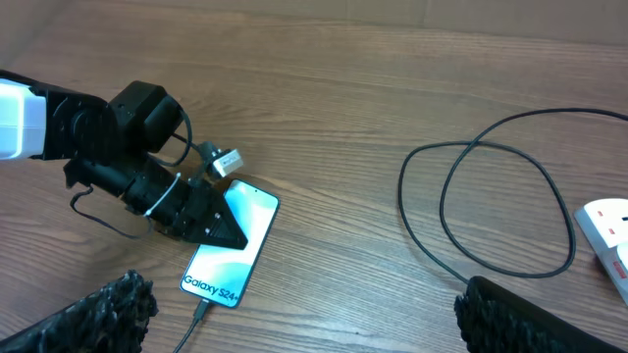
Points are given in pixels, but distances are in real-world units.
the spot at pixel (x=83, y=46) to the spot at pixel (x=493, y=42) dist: 857 mm
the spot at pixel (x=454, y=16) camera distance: 568 mm
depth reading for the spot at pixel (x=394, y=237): 419 mm
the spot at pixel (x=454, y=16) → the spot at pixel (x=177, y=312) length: 653 mm
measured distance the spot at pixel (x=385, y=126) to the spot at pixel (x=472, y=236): 205 mm
